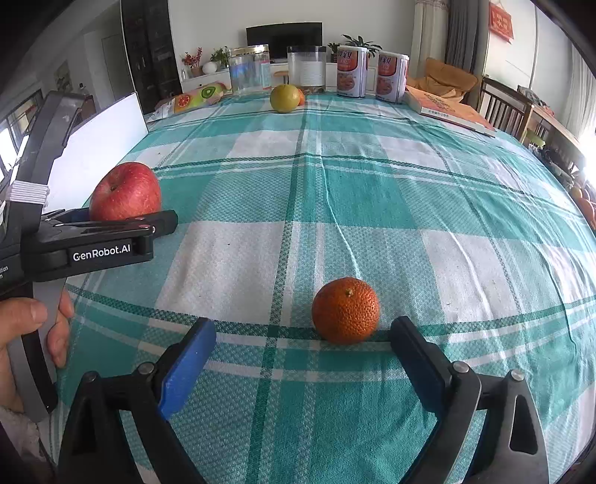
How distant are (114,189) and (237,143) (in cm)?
16.5

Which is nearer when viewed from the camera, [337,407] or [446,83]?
[337,407]

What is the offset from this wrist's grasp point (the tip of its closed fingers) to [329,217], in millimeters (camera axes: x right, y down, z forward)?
(19, -64, 34)

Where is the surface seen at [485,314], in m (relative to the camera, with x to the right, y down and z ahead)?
(0.121, 0.038, 0.111)

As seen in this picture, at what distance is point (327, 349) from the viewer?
4.20 inches

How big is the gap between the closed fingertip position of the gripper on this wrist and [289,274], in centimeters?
2.8

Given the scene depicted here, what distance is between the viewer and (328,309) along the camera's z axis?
0.317 feet

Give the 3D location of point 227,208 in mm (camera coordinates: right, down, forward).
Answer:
(-59, -38, 175)

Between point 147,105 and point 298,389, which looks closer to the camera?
point 298,389

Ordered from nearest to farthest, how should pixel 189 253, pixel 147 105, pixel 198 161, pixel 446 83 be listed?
1. pixel 189 253
2. pixel 198 161
3. pixel 446 83
4. pixel 147 105

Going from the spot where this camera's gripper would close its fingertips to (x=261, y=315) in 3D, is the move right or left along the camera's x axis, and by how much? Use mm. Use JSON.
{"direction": "left", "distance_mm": 22}

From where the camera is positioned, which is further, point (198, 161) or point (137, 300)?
point (198, 161)

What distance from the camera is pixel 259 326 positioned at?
0.378 feet

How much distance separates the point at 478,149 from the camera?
265mm

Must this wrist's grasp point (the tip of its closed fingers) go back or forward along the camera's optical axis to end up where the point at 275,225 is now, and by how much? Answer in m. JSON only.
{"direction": "forward", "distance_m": 0.031}

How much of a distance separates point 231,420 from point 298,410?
0.033m

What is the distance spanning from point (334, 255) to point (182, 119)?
0.435m

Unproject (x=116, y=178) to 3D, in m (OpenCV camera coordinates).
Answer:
(-0.145, -0.061, 0.128)

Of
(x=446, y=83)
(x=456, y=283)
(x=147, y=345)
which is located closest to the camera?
(x=147, y=345)

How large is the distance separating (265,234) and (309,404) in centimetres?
11.0

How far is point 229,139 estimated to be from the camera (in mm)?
262

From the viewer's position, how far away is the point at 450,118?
325 millimetres

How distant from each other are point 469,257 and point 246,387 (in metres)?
0.171

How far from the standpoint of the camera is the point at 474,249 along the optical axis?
14.4cm

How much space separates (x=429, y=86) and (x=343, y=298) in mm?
2294

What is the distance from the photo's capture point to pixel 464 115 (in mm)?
327

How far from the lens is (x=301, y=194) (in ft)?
0.594
